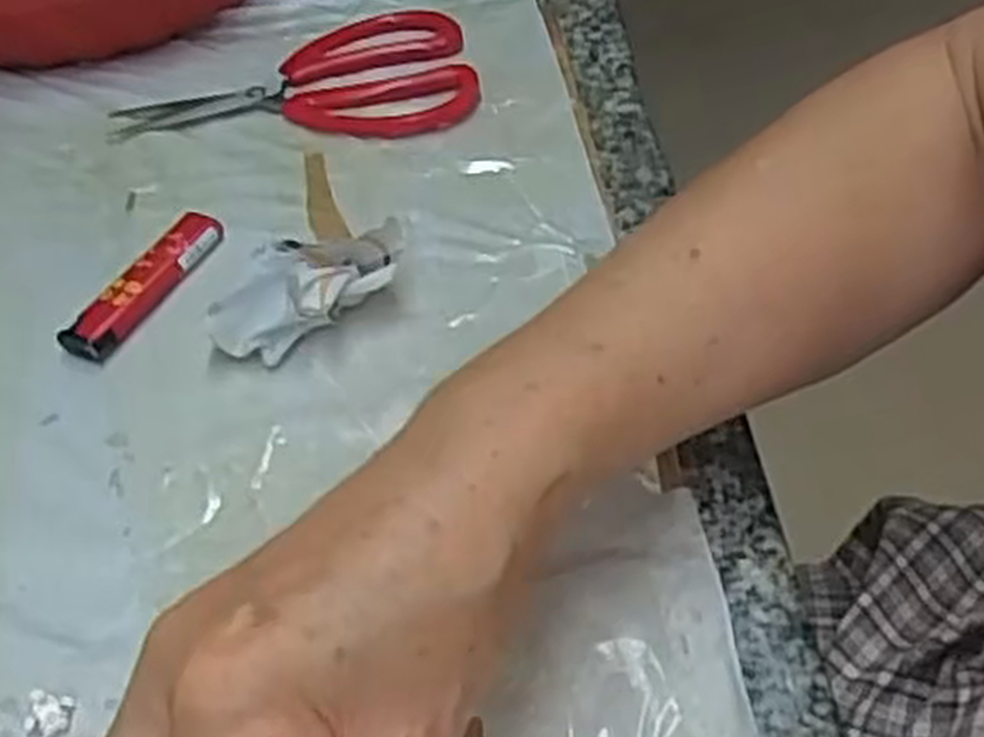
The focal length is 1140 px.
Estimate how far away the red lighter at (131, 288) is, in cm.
43.6
